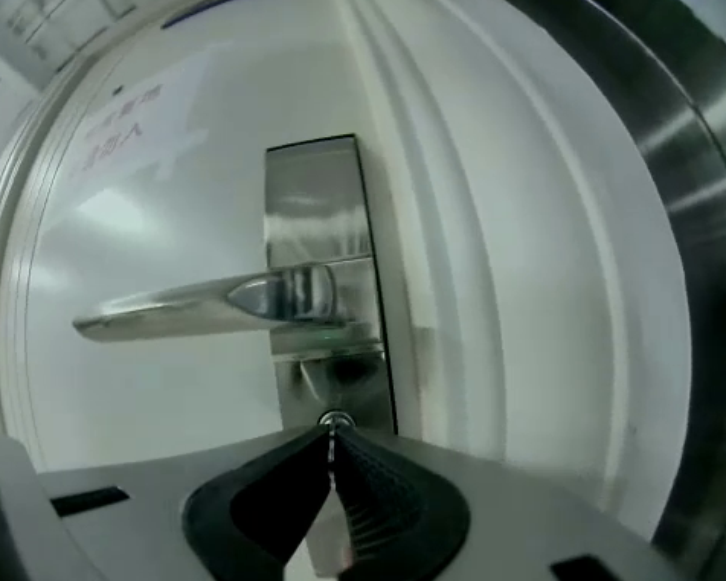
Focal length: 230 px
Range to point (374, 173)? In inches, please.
6.1 inches

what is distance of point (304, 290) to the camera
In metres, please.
0.080 metres

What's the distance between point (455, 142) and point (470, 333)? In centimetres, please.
10.9 centimetres

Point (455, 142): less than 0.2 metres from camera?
yes

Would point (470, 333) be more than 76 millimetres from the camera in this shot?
yes

